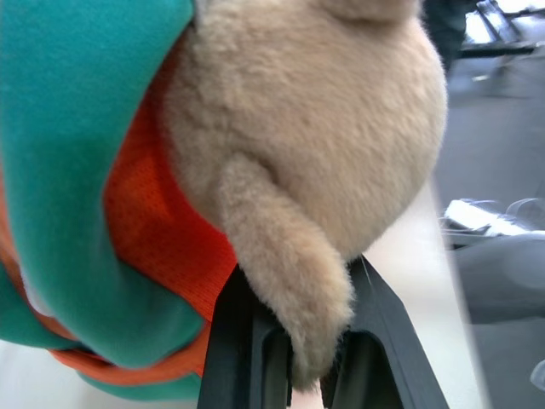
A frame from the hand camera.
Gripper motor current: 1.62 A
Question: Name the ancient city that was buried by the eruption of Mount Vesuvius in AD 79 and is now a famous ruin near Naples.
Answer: Pompeii

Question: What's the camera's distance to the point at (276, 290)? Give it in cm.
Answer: 5.9

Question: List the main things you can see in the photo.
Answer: A tan plush toy in green and orange clothing, black gripper jaws, a pale tabletop and a blurry grey background are in view.

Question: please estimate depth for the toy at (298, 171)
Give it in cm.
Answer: 6.4

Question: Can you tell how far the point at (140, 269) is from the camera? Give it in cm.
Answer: 8.1

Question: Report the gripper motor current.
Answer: The gripper motor current is 1.62 A.

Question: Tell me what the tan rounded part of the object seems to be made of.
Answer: Soft plush fabric

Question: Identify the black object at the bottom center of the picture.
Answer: It looks like the pair of jaws of the robot's gripper.

